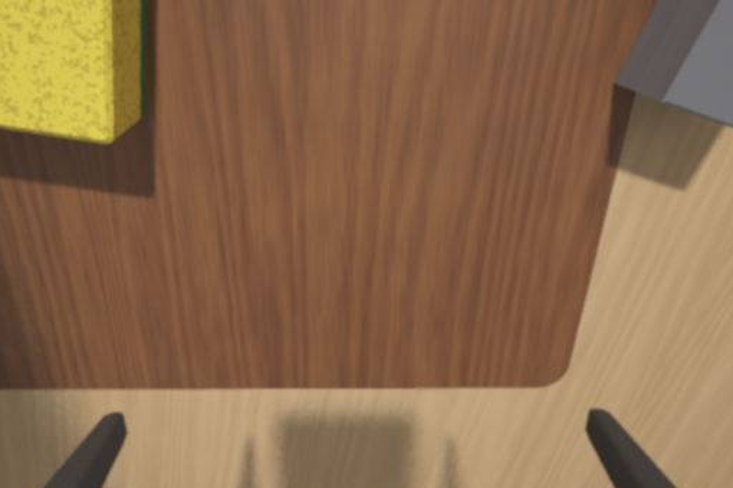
Based on the wrist camera, what up or down move of the end effector aligns it with the cube at (717, 58) (centimetres)? Answer in JSON. Use signs: + is down. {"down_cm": -6.3}
distance gripper fingertips→point (551, 210) (centimetres)? Answer in JSON. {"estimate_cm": 17.7}
I need the approach-axis distance from the fingertips to the cube at (717, 58). In centimetres, please. Answer in JSON. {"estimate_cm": 10.9}
Looking at the image, how far left or right of the fingertips is the cube at (717, 58) (centimetres)? Answer in JSON. Positive means left. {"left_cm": -12.3}
